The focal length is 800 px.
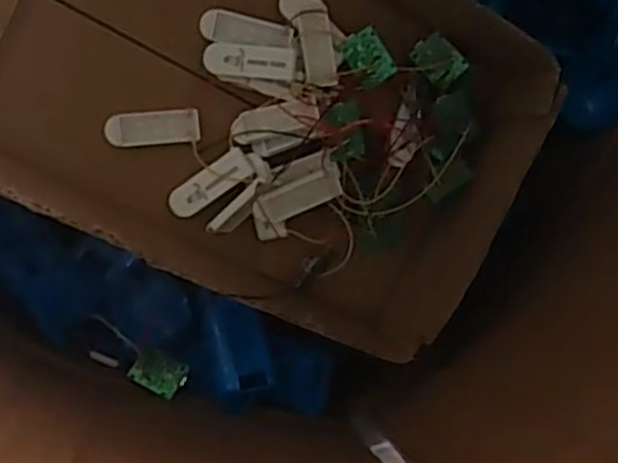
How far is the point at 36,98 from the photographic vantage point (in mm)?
489

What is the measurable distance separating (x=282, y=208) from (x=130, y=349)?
0.461 feet

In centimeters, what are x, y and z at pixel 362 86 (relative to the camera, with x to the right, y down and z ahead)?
(3.5, -9.6, 52.7)

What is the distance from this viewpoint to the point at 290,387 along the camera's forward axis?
1.756 feet

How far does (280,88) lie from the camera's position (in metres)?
0.515

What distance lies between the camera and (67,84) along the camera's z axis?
495mm

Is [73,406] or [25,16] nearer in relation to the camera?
[73,406]

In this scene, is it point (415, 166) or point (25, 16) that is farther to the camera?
point (415, 166)

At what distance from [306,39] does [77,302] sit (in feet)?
0.760

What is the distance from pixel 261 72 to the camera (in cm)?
51.0

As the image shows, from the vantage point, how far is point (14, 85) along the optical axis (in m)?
0.483

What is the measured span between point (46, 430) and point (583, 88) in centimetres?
46.3

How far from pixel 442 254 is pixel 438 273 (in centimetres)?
1.4

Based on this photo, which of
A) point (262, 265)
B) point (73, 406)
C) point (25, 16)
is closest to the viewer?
point (73, 406)

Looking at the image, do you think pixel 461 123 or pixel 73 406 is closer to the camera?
pixel 73 406

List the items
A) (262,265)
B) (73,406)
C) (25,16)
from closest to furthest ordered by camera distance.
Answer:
(73,406) → (25,16) → (262,265)

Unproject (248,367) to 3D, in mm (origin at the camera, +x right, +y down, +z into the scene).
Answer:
(-40, 89, 523)

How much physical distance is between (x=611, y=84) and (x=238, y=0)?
0.958 feet

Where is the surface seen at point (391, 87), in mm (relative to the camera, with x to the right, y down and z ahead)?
(56, -98, 540)

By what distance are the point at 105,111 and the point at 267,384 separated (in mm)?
204

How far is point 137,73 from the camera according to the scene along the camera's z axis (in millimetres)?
507

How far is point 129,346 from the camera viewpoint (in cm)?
52.9

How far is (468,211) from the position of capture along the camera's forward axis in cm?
53.0
